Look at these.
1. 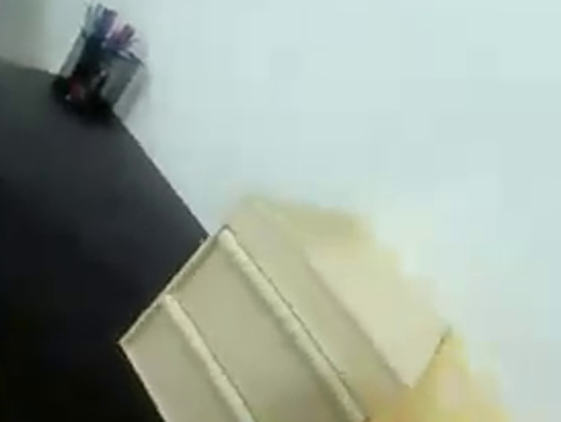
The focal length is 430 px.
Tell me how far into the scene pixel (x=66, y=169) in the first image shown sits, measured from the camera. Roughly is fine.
approximately 0.40 metres
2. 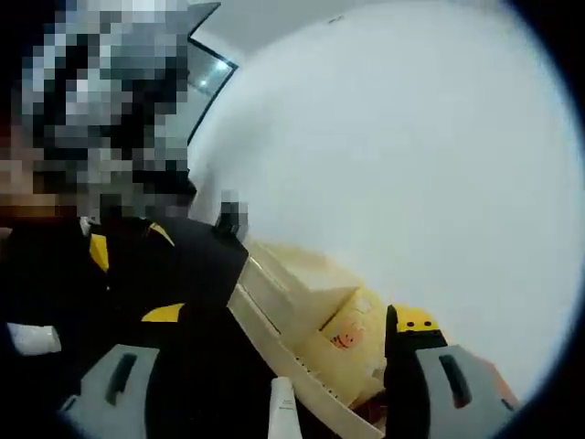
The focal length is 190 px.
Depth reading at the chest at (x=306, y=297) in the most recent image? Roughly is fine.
approximately 0.23 metres
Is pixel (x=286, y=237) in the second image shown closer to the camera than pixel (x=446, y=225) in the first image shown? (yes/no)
no
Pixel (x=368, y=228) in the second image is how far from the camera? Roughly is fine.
approximately 0.41 metres
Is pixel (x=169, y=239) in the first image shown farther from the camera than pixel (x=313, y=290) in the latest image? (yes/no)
yes
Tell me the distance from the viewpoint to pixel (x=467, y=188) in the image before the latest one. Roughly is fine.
approximately 0.38 metres
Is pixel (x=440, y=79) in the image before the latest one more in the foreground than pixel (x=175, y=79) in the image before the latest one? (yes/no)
yes
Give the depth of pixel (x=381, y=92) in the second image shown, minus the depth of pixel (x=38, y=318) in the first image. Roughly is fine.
0.21 metres
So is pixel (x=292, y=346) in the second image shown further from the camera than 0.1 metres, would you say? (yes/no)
yes
